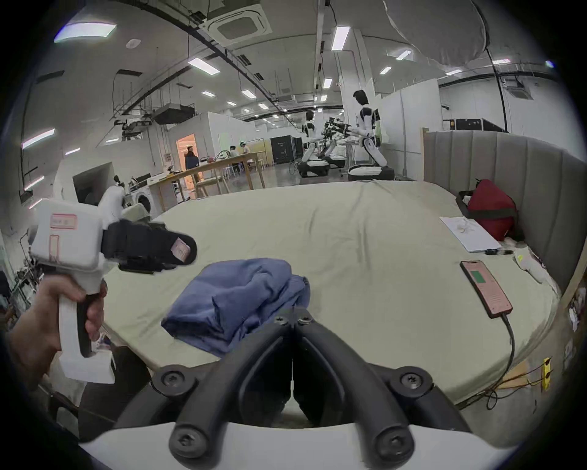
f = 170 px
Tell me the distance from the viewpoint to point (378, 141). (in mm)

I'd estimate 2136 mm.

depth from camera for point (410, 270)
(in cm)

30.2 cm or so.

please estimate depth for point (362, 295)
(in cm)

27.9 cm from the camera.

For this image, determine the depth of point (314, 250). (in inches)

16.6 in.

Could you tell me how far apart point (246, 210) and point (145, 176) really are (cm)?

It comes to 768.2 cm.

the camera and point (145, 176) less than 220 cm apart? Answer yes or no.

no

